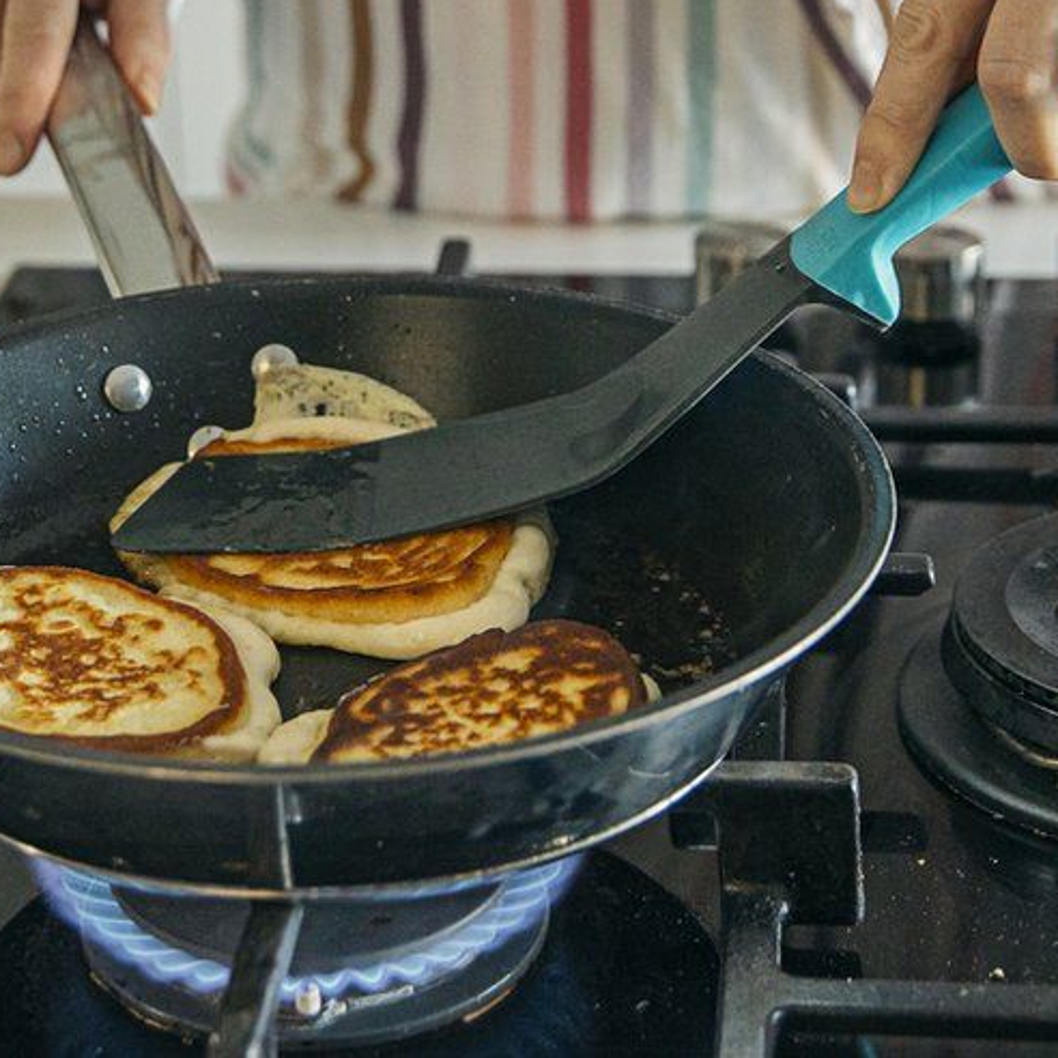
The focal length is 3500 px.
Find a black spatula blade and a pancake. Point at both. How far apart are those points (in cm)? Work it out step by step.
Black spatula blade: at (469, 450), depth ≈ 81.7 cm
Pancake: at (355, 577), depth ≈ 80.2 cm
Offset across the image ≈ 3.9 cm
Depth offset = 81.7 - 80.2 = 1.5 cm
Total distance = √(offset across the image² + depth offset²) = √(3.9² + 1.5²) = 4.2 cm
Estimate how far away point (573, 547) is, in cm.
83.8
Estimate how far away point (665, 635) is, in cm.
80.3
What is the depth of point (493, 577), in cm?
80.5
